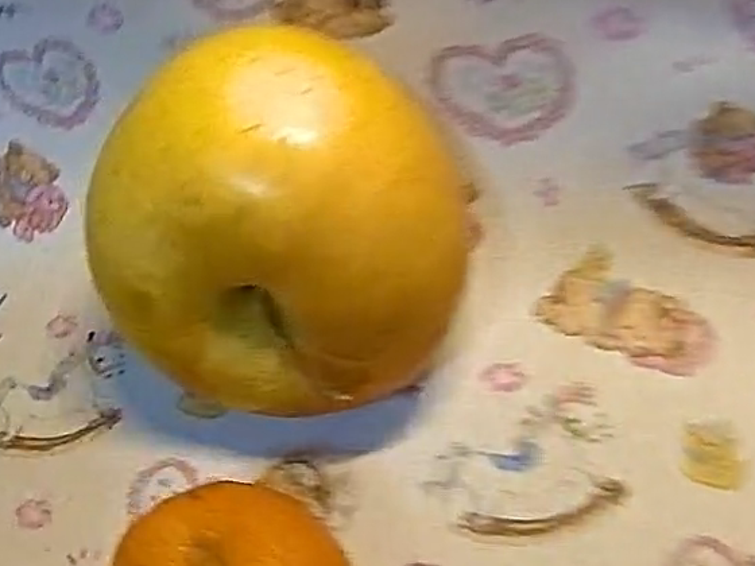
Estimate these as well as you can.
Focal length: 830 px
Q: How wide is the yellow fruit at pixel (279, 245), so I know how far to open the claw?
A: 83 millimetres
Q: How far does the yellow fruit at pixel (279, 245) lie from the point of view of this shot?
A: 159 millimetres
